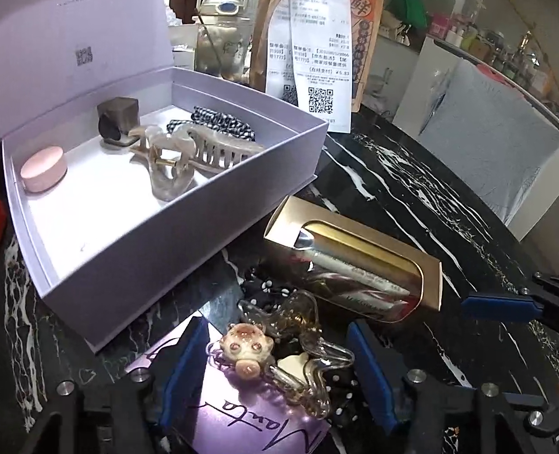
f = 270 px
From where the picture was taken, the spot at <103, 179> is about 20 cm away.
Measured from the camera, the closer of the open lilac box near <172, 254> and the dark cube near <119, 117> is the open lilac box.
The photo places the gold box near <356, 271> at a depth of 13 cm.
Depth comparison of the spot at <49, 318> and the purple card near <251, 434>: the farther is the spot at <49, 318>.
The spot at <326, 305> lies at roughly 15 cm from the camera.
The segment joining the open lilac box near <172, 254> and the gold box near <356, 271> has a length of 10 cm.
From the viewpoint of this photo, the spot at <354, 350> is 10 cm away.
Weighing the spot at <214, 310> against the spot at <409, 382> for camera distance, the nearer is the spot at <409, 382>.
